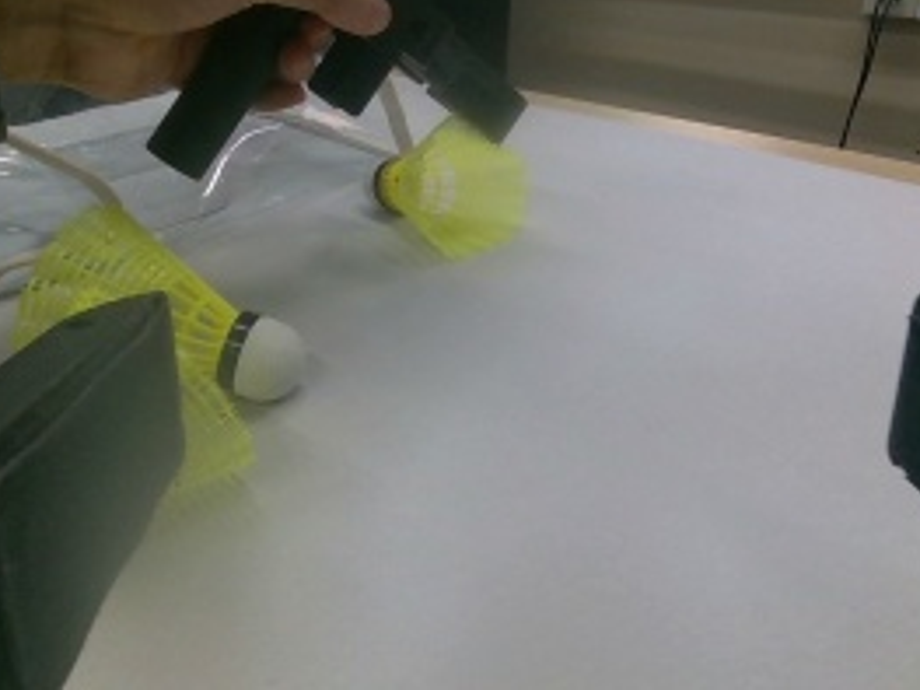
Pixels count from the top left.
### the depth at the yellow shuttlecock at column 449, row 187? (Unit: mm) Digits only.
331

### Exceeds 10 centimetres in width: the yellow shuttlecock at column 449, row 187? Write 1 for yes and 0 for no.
0

